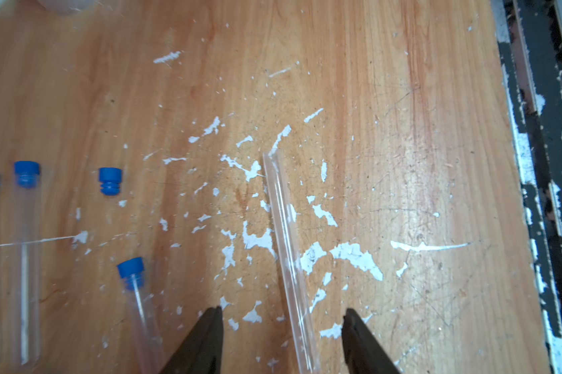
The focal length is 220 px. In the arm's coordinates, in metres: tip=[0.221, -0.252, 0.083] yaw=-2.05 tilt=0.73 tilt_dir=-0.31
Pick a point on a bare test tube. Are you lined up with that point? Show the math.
Bare test tube: at (290, 266)
Where the gripper would land if lowered vertically: (299, 293)
Offset right in the image ≈ -0.007 m
Offset up in the image ≈ 0.017 m
Image right, in the arm's axes = (cos(yaw), sin(yaw)) = (cos(-2.05), sin(-2.05)) = (-0.461, -0.887)
Image up, in the arm's axes = (-sin(yaw), cos(yaw)) = (0.887, -0.461)
Move = offset right × image right + offset up × image up = -0.007 × (-0.461, -0.887) + 0.017 × (0.887, -0.461) = (0.018, -0.002) m
Target = tip + move = (0.221, -0.252) + (0.018, -0.002) = (0.239, -0.254) m
Length of the move = √(0.018² + (-0.002)²) = 0.018 m
Lined up (within 0.02 m)? 0.018 < 0.02, so yes
